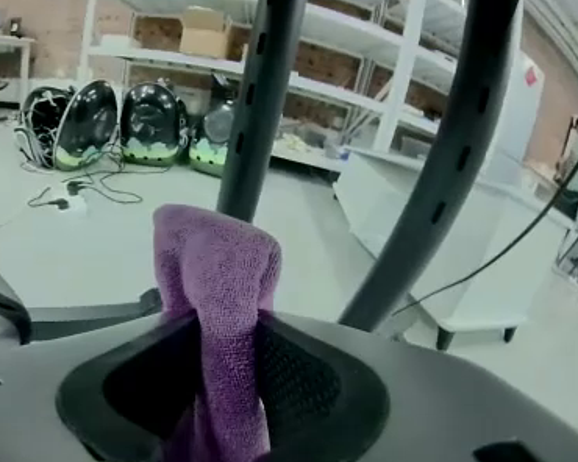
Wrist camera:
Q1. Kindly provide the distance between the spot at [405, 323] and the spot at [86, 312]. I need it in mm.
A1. 612 millimeters

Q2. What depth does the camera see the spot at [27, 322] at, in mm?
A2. 126 millimeters

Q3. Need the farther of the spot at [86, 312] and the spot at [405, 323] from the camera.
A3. the spot at [405, 323]

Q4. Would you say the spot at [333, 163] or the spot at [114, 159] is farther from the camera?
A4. the spot at [333, 163]

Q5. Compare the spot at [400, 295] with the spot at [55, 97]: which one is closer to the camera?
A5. the spot at [400, 295]

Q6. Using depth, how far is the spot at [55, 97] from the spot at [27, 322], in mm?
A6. 1074 millimeters

